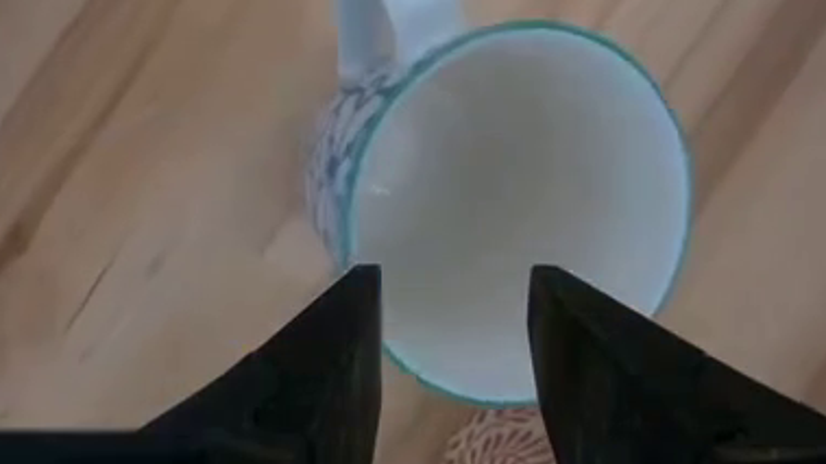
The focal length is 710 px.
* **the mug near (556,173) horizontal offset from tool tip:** Right 2.5 cm
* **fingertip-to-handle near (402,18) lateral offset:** Left 1.1 cm
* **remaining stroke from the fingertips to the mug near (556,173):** 5.7 cm
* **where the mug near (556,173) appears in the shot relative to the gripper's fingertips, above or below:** Above
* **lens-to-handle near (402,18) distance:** 14.6 cm
